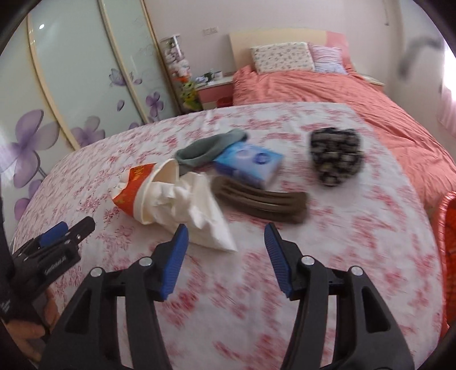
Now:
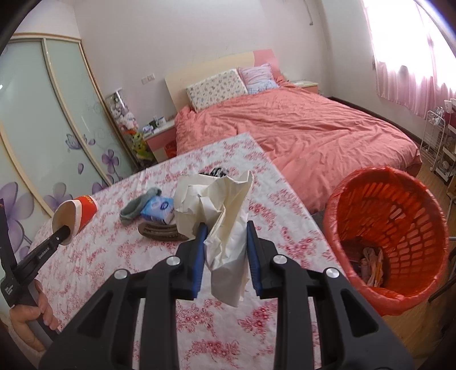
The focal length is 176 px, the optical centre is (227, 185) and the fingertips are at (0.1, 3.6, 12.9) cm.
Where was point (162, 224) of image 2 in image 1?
[254, 187]
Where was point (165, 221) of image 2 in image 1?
[264, 183]
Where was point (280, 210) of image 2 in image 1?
[409, 211]
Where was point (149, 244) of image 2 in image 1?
[226, 216]
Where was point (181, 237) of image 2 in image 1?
[292, 217]
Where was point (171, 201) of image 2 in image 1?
[274, 154]
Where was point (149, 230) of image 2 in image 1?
[229, 191]
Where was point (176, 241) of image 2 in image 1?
[282, 223]
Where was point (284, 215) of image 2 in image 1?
[413, 219]
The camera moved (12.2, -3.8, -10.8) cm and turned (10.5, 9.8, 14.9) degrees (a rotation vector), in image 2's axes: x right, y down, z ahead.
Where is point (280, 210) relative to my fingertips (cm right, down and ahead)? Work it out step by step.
Same point in image 1: (409, 211)
Lens distortion: too large to triangulate
Depth by eye ≈ 26.5 cm
Right of the camera ≈ 8.5 cm
Down from the camera ≈ 3.9 cm
From the fingertips = (right, down, depth) - fingertips = (8.5, 3.9, 26.5) - (0.1, 3.6, 12.9) = (8.4, 0.3, 13.6) cm
Between the fingers? no
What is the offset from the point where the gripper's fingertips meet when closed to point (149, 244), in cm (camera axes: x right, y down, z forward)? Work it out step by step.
Same point in image 1: (226, 216)
Lens distortion: too large to triangulate
Depth by eye ≈ 28.2 cm
Right of the camera ≈ -14.1 cm
Down from the camera ≈ 10.7 cm
From the fingertips = (right, down, depth) - fingertips = (-14.1, 10.7, 28.2) - (0.1, 3.6, 12.9) = (-14.2, 7.1, 15.3) cm
Between the fingers? no
